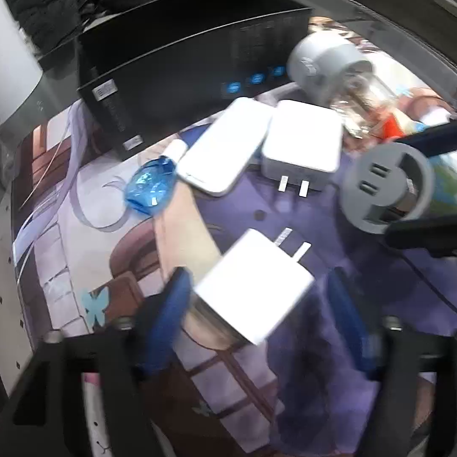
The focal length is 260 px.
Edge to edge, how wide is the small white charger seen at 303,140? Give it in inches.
1.8
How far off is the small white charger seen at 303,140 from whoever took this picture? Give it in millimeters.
153
